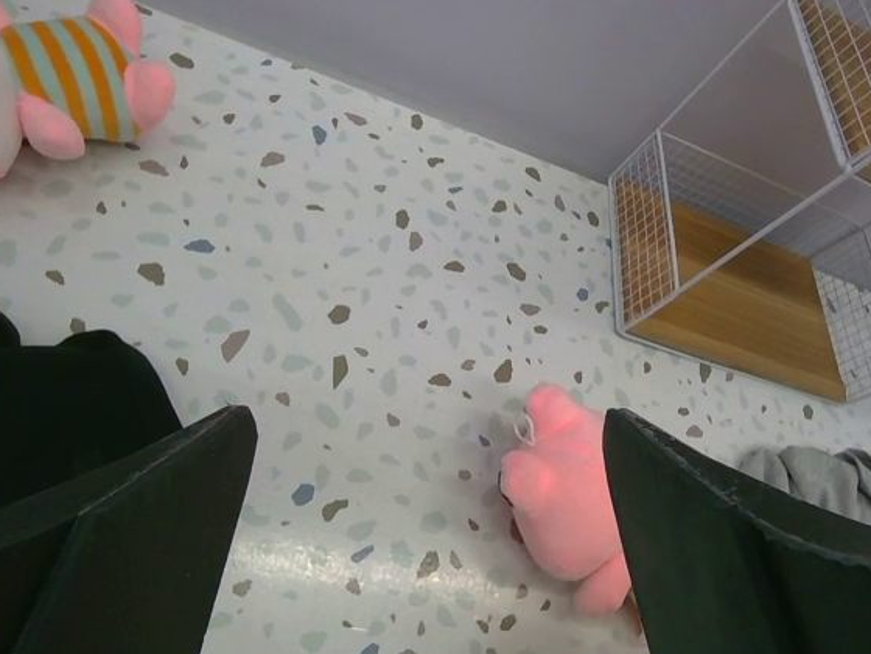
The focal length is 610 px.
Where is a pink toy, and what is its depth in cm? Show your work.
Location: (552, 478)
Edges: (540, 387), (578, 610)
Apparent size = √((578 - 540)² + (610 - 387)²) = 226 px
Actual size ≈ 15.3 cm
Distance from the camera = focal length · actual size / apparent size = 610 · 15.3 / 226 = 41.3 cm
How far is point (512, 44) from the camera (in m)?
0.54
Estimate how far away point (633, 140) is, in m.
0.63
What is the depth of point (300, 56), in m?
0.56
